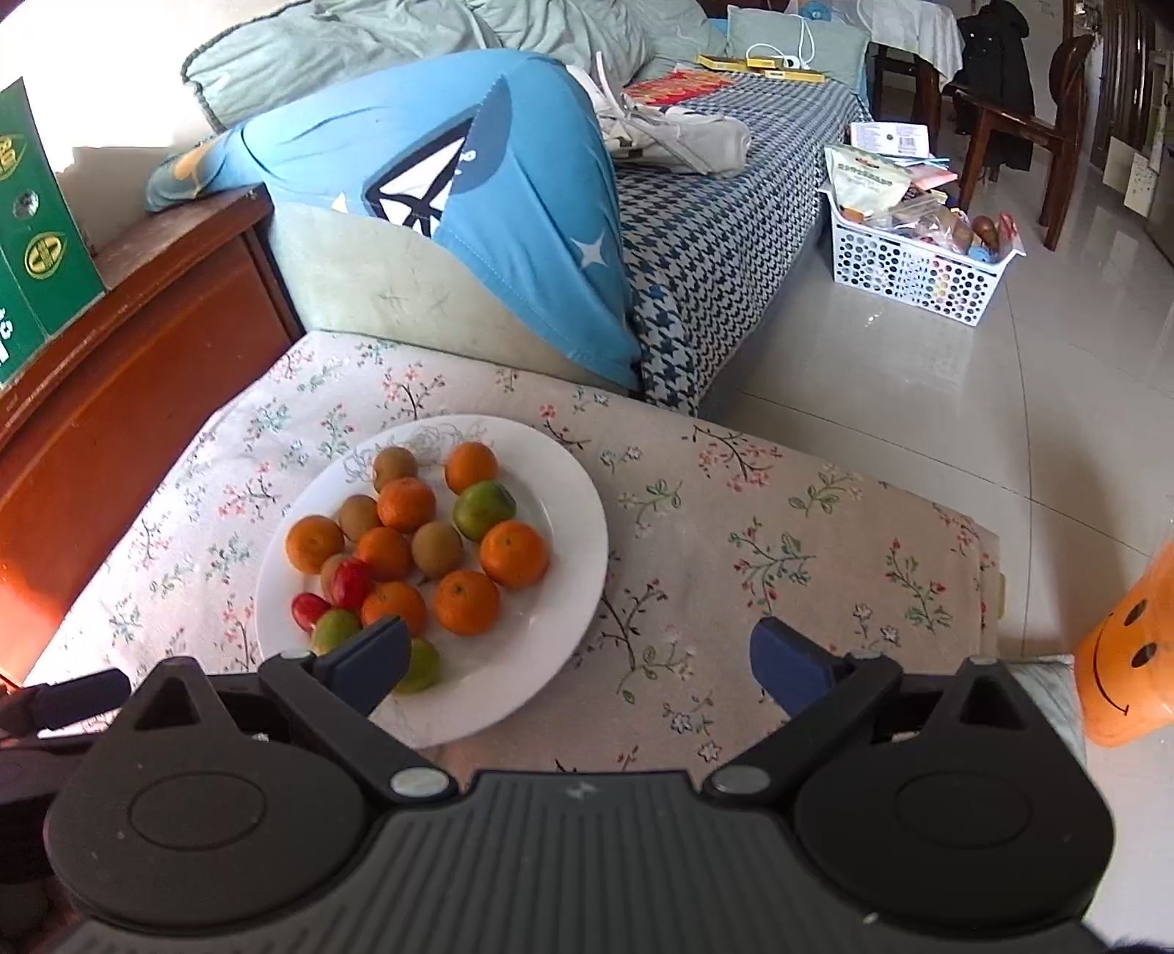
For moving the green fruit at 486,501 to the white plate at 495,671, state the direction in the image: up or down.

down

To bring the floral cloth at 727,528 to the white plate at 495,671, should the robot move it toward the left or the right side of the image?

left

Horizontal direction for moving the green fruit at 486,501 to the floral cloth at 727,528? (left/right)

right

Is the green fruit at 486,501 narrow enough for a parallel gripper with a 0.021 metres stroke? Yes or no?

no

